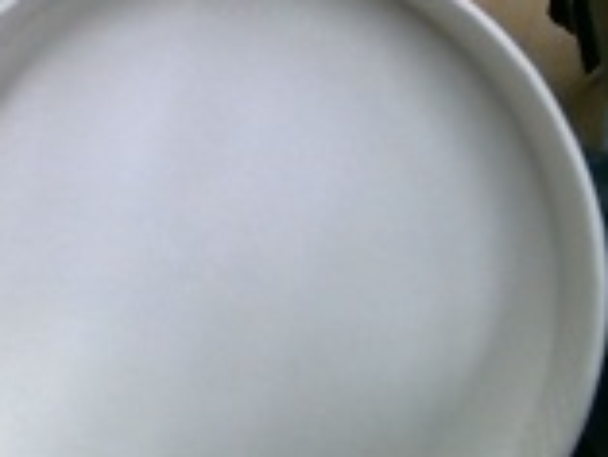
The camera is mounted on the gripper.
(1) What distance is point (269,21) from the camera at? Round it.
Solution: Maybe 7 centimetres.
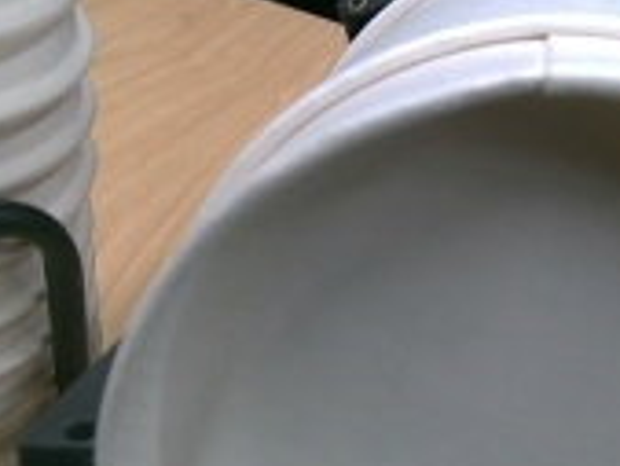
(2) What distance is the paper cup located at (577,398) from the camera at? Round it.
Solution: Maybe 6 centimetres.
